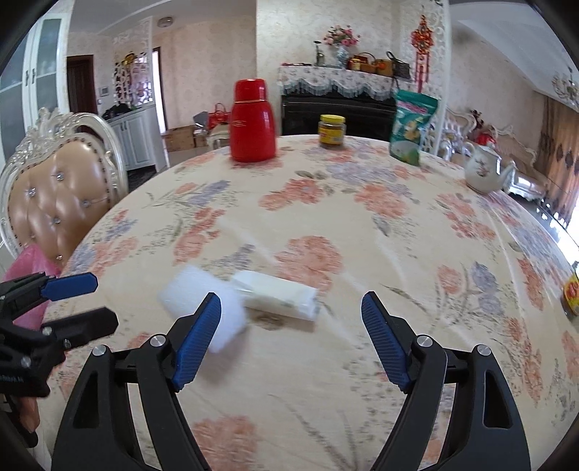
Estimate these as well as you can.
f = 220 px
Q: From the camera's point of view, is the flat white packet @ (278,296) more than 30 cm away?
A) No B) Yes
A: A) No
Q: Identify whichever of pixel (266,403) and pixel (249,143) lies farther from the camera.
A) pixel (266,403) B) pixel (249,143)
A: B) pixel (249,143)
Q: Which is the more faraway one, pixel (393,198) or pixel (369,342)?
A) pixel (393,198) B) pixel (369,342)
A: A) pixel (393,198)
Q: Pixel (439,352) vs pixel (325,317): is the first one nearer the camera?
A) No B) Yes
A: B) Yes
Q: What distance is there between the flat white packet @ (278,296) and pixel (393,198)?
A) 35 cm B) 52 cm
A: A) 35 cm
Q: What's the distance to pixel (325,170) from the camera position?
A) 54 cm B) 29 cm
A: A) 54 cm
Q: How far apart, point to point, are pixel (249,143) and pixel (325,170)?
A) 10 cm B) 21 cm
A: B) 21 cm
